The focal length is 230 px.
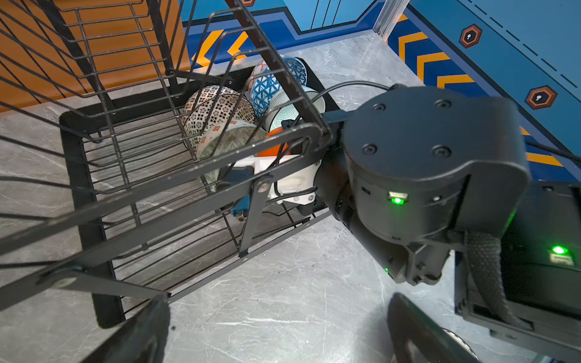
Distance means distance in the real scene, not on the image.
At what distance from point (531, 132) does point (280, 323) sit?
66.2 centimetres

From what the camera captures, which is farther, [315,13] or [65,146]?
[315,13]

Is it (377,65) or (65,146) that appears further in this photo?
(377,65)

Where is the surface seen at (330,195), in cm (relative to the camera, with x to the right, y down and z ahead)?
(3.3, 1.1, 19.4)

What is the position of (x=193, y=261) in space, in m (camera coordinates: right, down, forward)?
(-0.140, 0.107, 0.321)

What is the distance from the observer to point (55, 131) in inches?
13.87

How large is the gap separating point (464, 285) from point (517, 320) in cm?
2.3

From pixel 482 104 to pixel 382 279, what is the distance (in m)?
0.34

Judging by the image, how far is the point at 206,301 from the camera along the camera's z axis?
30.6 centimetres

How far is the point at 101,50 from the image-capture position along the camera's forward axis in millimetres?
376

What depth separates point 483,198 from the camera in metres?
0.10

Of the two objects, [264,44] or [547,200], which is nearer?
[547,200]

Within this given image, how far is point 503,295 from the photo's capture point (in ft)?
0.37

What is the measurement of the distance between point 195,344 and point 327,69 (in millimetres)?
571

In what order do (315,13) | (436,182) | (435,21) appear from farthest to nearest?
(435,21)
(315,13)
(436,182)

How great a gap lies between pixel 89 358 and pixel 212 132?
0.26 m

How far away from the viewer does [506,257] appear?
12.7cm

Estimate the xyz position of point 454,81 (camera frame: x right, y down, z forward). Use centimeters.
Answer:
(43.5, -24.9, 61.8)

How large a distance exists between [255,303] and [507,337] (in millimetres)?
267

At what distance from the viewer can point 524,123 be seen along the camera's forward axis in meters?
0.54

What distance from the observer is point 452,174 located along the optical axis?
88 millimetres

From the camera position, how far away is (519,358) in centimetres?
37.0

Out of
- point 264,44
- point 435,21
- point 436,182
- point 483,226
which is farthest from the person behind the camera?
point 435,21
